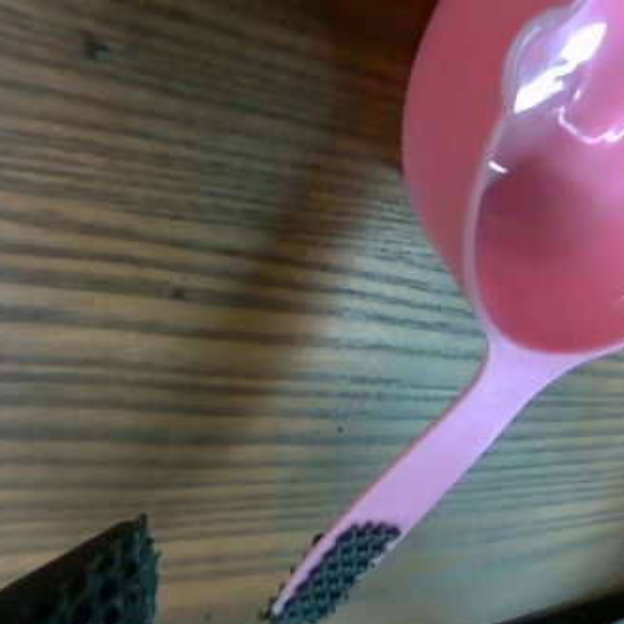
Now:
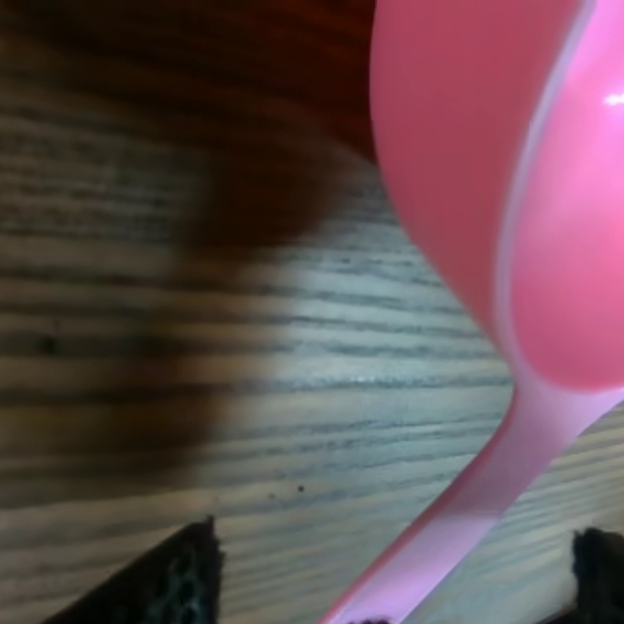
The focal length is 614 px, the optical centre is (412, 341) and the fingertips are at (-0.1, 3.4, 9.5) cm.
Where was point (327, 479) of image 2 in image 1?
[361, 424]
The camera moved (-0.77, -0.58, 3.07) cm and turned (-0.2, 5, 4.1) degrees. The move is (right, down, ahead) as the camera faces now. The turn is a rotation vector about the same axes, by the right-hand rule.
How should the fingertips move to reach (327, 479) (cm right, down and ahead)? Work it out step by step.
Match in image 1: (361, 424)
Lens distortion: small
Corrected for the turn = (361, 424) rotated by (0.2, -5, -4.1) degrees = (313, 428)
Parallax in y = 428 - 479 = -51 px
Pixels from centre = 428 - 341 = 87 px
Depth = (focal length * move down - pixels from centre * move ahead) / parallax = (614 * (-0.58) - 87 * 3.07) / (-51) = (-356.12 - 267.09) / (-51) = -623.21 / (-51) = 12.2 cm
Right of the camera = (x - centre x) * depth / focal length = (327 - 412) * 12.2 / 614 = -1.7 cm
Down from the camera = (y - centre y) * depth / focal length = (479 - 341) * 12.2 / 614 = 2.7 cm
Offset = (right, down, depth) - fingertips = (-1.7, 2.7, 12.2) - (-0.1, 3.4, 9.5) = (-1.6, -0.7, 2.7) cm
Would the fingertips close on that exact spot? no
